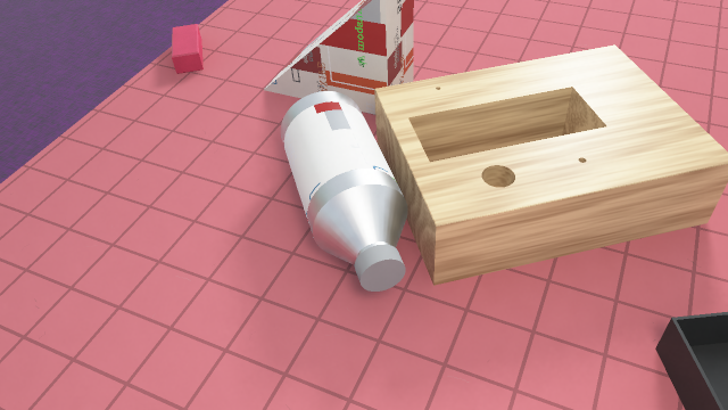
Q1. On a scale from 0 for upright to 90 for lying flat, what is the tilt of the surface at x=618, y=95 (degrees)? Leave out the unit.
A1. 90

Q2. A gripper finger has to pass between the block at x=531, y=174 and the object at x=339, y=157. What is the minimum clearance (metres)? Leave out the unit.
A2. 0.006

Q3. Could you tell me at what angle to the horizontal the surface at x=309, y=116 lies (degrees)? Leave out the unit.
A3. 21

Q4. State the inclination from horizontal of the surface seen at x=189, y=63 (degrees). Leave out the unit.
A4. 90

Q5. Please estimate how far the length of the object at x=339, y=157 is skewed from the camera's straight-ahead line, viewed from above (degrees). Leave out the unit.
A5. 14

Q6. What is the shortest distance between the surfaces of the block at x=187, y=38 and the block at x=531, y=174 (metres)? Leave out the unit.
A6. 0.223

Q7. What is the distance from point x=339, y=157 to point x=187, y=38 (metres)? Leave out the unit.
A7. 0.312

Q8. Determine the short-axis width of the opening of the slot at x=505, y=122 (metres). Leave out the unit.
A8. 0.053

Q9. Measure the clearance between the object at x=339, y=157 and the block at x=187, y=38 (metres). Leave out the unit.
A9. 0.188

